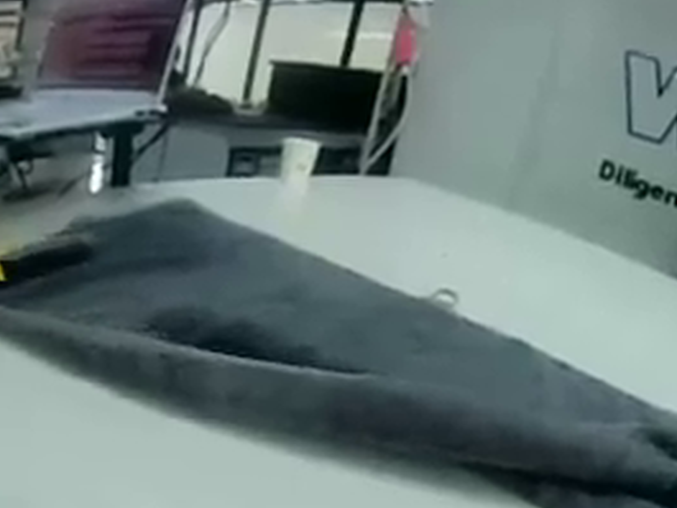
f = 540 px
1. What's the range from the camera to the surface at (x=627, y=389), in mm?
approx. 396 millimetres
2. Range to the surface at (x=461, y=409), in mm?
approx. 264 millimetres
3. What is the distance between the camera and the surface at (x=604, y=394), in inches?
approx. 14.2 inches
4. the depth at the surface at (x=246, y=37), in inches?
approx. 178.3 inches
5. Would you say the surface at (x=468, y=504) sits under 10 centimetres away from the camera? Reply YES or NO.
NO
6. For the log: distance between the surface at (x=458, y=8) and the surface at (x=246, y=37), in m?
approx. 2.339 metres
